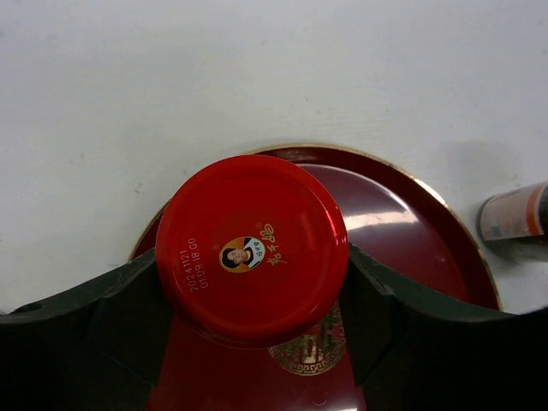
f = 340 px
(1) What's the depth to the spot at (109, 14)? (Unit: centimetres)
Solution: I'd say 31.6 cm.
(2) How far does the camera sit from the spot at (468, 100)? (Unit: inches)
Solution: About 12.4 in.
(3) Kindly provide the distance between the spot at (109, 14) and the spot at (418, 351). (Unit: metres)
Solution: My estimate is 0.377 m.
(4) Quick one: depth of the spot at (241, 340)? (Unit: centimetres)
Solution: Approximately 10.9 cm.
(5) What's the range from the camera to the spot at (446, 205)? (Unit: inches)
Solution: 10.6 in or so.
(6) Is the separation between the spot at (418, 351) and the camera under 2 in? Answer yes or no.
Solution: no
